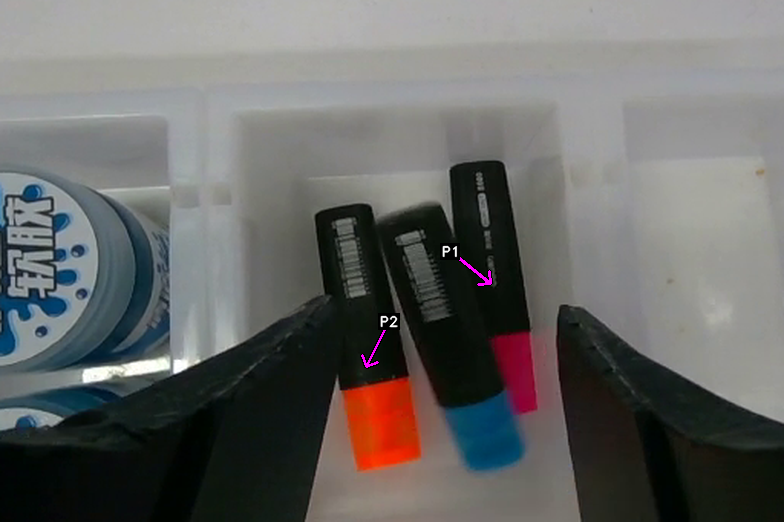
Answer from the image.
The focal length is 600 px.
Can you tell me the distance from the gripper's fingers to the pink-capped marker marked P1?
94 mm
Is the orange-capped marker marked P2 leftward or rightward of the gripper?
left
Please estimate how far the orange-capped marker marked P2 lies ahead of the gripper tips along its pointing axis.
27 mm
